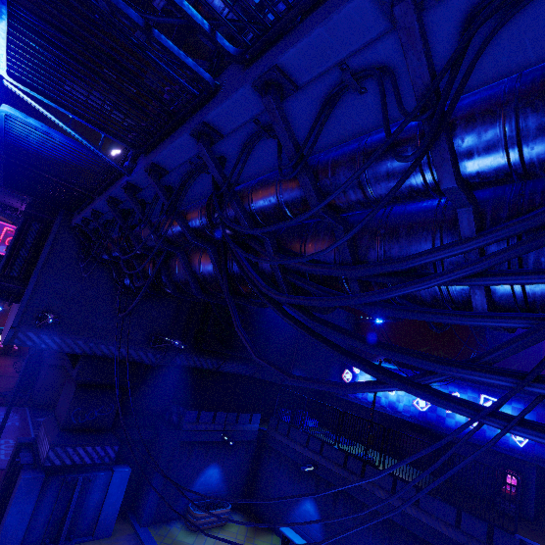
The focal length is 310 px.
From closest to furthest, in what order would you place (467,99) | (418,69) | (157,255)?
(418,69)
(467,99)
(157,255)

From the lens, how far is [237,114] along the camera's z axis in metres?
4.06

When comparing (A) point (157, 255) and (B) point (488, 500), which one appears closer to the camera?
(A) point (157, 255)

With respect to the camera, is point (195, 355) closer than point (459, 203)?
No

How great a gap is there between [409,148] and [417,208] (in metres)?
1.08

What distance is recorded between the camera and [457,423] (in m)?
17.2

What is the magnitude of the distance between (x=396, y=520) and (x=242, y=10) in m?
16.8

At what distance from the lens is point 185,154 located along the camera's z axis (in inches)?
210

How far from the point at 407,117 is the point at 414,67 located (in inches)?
14.6

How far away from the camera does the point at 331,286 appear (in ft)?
16.0

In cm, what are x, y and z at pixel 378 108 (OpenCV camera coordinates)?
(119, -182, 348)

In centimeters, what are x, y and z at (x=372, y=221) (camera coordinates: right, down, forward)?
(138, -70, 424)

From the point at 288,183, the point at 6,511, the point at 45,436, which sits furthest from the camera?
the point at 45,436

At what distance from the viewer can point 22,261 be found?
12.3 metres

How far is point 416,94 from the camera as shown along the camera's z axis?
2.46 m

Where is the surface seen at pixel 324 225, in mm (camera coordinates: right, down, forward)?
(837, -730, 4931)

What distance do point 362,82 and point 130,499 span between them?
1989 centimetres

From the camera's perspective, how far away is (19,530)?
11724mm

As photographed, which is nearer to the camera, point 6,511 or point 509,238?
point 509,238

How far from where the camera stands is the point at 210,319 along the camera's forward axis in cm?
1732

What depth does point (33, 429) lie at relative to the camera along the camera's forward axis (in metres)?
23.1

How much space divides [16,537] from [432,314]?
16688 millimetres

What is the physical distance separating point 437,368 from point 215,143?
4108 millimetres
